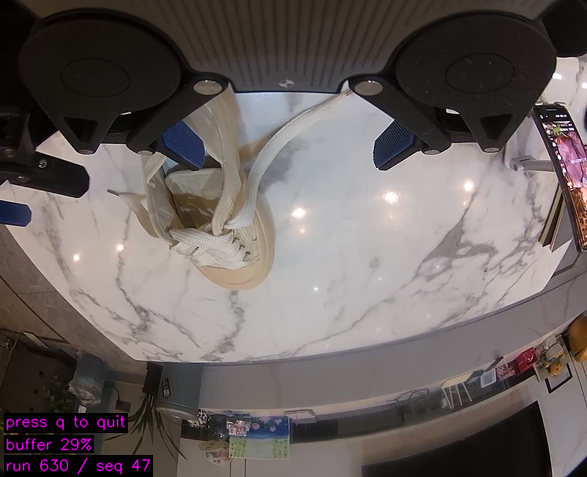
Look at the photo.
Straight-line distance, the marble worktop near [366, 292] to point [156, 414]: 175.2 cm.
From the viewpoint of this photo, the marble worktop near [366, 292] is 42.1 cm away.
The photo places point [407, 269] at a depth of 38.7 cm.
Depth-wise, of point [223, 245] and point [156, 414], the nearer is point [223, 245].
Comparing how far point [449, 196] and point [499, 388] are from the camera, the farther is point [499, 388].
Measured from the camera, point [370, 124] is 24.7 cm away.
